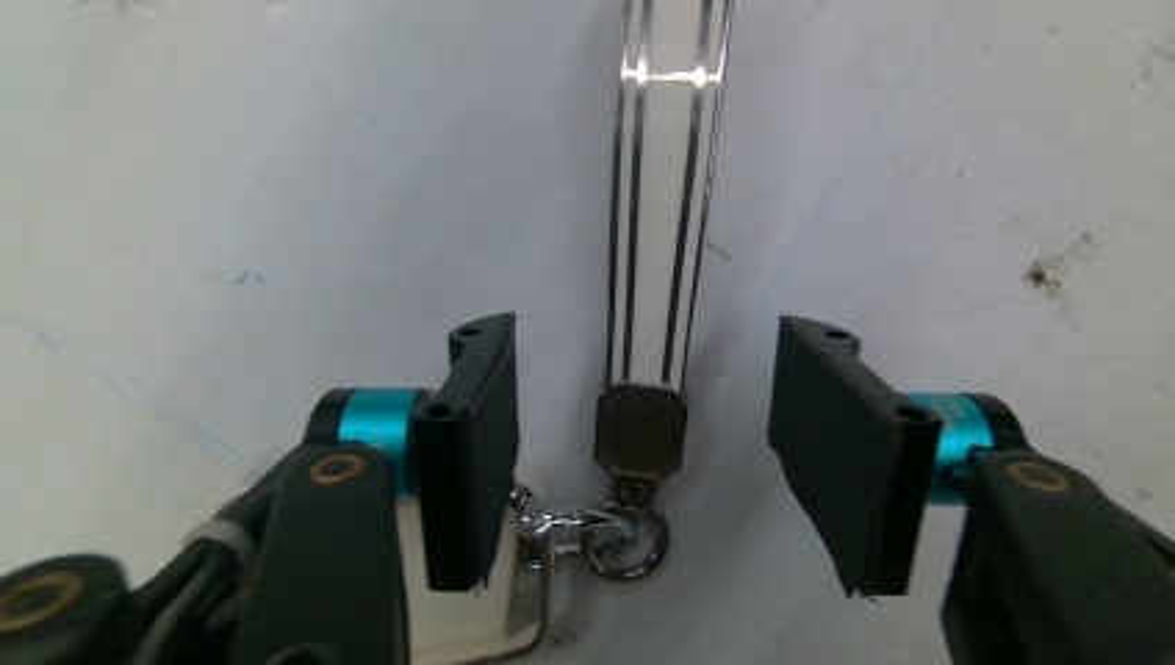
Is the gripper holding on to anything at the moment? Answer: no, its jaws are open and empty
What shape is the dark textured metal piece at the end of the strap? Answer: rectangular with cut-off corners
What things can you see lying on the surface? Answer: striped strap, dark metal end piece, metal rings, partly hidden whitish object
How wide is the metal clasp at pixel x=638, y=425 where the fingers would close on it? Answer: 16 mm
